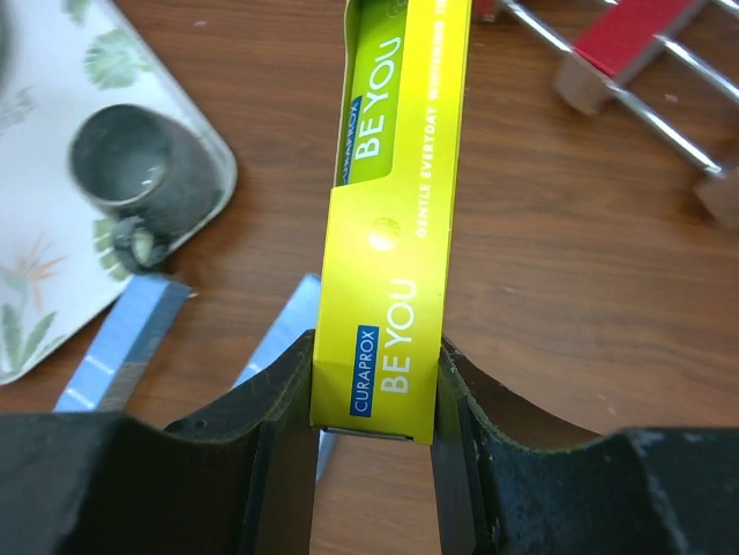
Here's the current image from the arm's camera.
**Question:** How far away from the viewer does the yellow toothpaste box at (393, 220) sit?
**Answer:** 117 millimetres

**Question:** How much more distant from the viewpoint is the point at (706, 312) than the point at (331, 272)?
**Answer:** 236 millimetres

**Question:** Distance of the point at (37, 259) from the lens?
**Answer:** 422 millimetres

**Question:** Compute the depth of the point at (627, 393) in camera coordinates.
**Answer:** 350 millimetres

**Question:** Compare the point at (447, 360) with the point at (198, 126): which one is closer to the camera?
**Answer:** the point at (447, 360)

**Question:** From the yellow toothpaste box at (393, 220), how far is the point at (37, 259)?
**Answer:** 446 millimetres

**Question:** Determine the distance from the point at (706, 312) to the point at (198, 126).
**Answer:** 463 millimetres

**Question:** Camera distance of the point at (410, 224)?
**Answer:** 117 millimetres

